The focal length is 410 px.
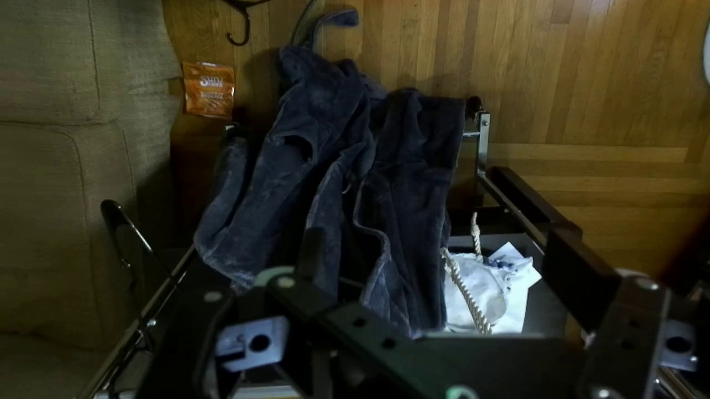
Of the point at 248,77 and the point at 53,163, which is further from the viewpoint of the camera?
the point at 248,77

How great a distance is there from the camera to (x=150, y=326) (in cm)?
63.2

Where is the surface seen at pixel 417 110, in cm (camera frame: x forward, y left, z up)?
(88.8, -13.0, 19.7)

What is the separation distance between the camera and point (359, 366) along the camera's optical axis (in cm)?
8.2

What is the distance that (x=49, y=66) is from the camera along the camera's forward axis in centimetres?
61.0

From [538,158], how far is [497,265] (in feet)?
1.11

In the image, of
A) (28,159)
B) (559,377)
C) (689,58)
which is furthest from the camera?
(689,58)

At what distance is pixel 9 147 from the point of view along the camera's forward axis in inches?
25.85

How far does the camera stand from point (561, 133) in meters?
0.98

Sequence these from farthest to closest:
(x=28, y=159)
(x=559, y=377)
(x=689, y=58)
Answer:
(x=689, y=58), (x=28, y=159), (x=559, y=377)

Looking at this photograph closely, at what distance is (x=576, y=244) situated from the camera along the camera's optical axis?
0.14m

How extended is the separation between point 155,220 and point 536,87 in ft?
2.97

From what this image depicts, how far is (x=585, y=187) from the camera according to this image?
1044 mm

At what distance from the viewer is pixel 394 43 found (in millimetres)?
892

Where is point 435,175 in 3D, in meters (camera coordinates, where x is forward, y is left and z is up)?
(0.825, -0.157, 0.052)

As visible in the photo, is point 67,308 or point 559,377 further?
point 67,308

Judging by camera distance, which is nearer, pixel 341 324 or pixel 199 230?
pixel 341 324

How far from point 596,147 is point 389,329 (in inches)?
42.99

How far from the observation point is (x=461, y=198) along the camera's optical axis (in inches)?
39.88

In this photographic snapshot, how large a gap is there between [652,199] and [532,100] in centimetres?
44.1

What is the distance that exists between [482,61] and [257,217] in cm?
62.8

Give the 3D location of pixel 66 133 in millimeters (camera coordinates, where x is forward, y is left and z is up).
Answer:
(648, 463, 107)

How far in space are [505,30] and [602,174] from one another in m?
0.45
